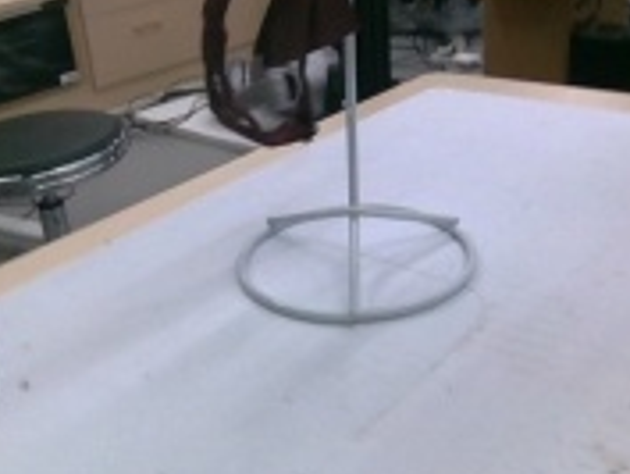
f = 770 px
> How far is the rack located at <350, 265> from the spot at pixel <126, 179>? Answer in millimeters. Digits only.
2089
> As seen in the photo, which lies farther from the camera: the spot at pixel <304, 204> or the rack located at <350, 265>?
spot at pixel <304, 204>
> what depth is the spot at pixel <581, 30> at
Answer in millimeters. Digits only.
2399
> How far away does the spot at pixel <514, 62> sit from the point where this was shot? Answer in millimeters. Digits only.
2513
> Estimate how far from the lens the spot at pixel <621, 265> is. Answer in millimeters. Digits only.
428
